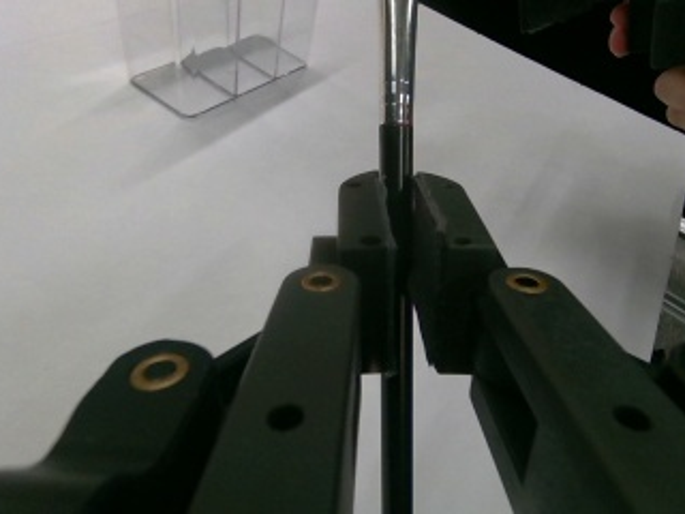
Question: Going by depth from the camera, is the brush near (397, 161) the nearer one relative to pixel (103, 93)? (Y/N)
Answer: Y

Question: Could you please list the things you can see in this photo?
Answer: I can see a black gripper, a slim black-handled tool with a silver metal section, a clear plastic container, a white surface and part of someone's fingers.

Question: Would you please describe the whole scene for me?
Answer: A black gripper is holding a slim, dark-handled tool with a shiny metal section upright between its jaws, above a white surface. A clear plastic container with dividers stands at the upper left. Some fingers and dark equipment are partly visible at the upper right.

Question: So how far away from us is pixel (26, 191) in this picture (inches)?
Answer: roughly 9.7 in

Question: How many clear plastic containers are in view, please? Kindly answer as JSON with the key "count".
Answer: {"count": 1}

